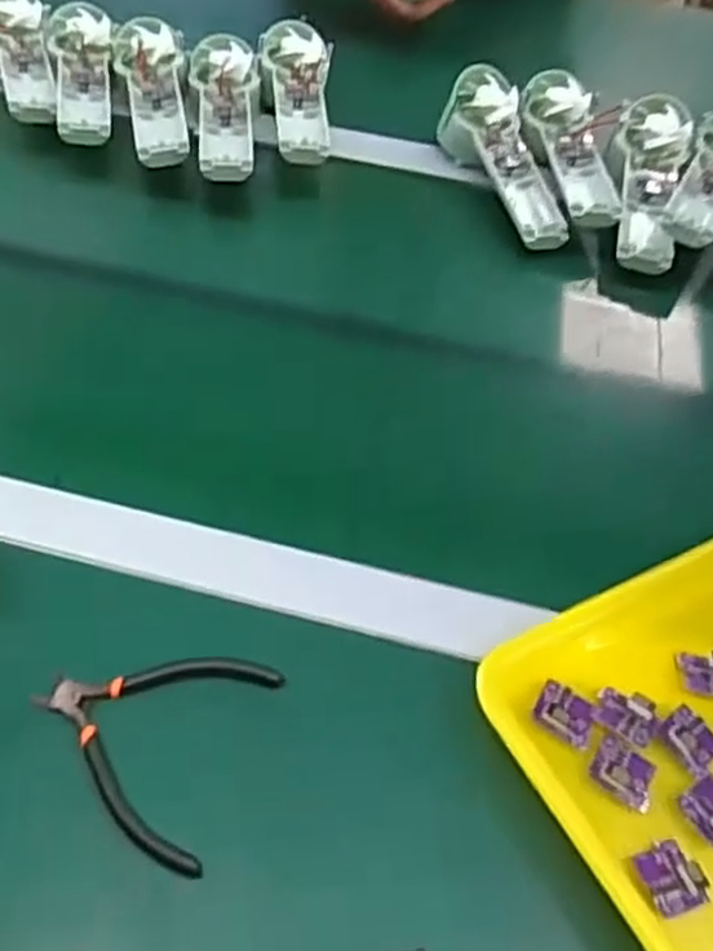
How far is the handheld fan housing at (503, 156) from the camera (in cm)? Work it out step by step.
Edge pixels: (468, 66), (538, 252)
Real size parallel to the image plane ≈ 16.7 cm
Apparent size = sqrt((538 - 468)^2 + (252 - 66)^2) = 199 px
Focal length ≈ 840 px
Distance from the camera = focal length * real size / apparent size = 840 * 16.7 / 199 = 70.5 cm
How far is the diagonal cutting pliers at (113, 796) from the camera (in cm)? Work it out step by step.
Edge pixels: (53, 685), (283, 685)
Real size parallel to the image plane ≈ 11.4 cm
Apparent size = 283 - 53 = 230 px
Distance from the camera = focal length * real size / apparent size = 840 * 11.4 / 230 = 41.6 cm
